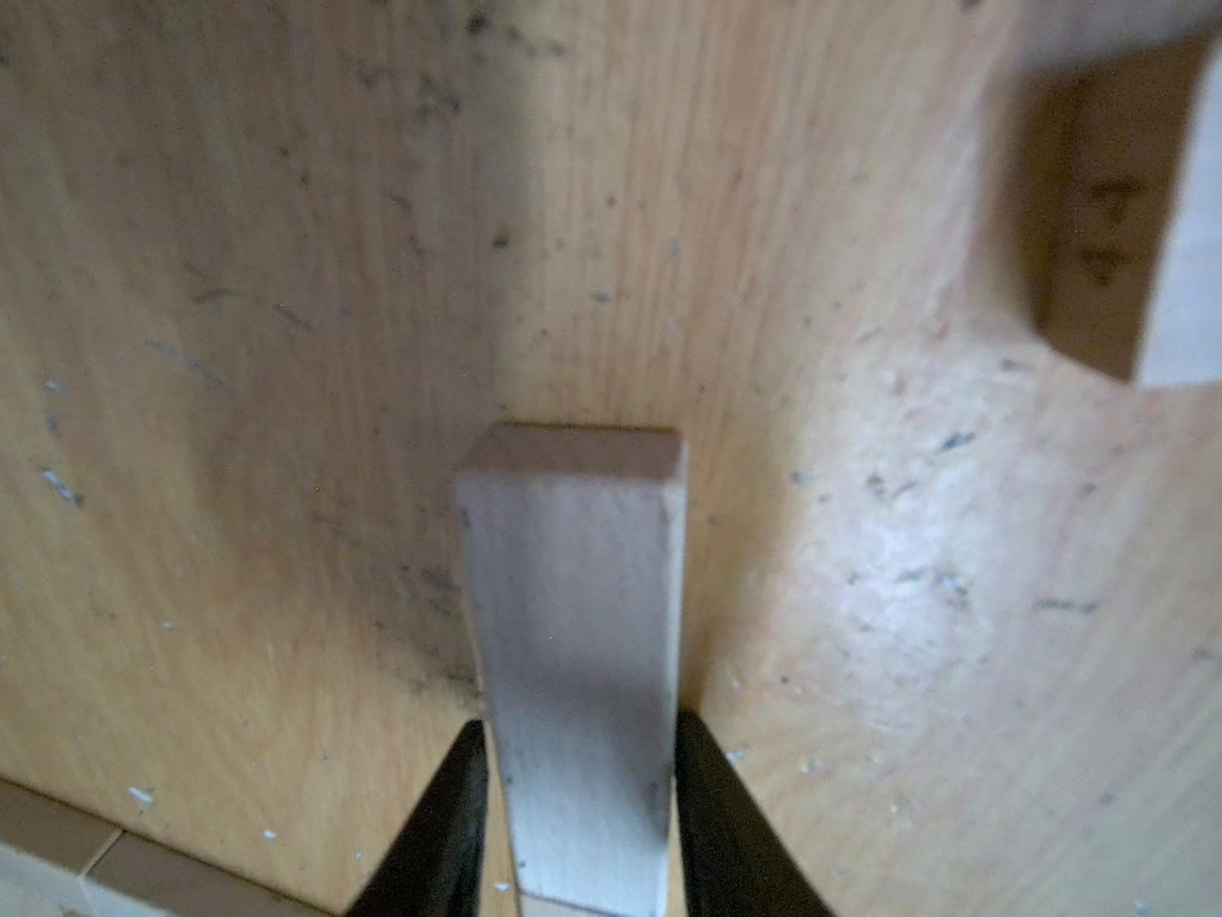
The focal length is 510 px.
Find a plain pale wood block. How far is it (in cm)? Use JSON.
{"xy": [573, 501], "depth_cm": 6.2}
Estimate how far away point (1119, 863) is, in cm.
8.3
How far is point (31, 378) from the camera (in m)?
0.092
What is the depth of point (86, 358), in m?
0.087
